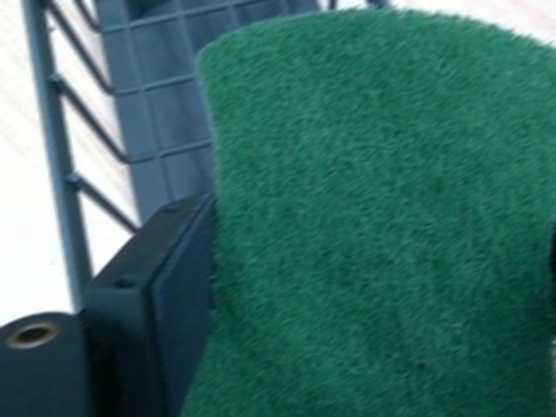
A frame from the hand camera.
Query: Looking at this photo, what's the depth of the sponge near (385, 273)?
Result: 84 millimetres
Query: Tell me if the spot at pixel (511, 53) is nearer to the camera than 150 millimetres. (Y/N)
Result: Y
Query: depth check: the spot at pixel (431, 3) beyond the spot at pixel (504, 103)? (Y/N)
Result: Y
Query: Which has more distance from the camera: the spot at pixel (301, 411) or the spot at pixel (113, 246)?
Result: The spot at pixel (113, 246)
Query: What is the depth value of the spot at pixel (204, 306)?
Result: 88 millimetres
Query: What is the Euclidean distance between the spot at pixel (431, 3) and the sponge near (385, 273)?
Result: 214 millimetres
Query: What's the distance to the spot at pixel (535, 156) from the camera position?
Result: 83 millimetres
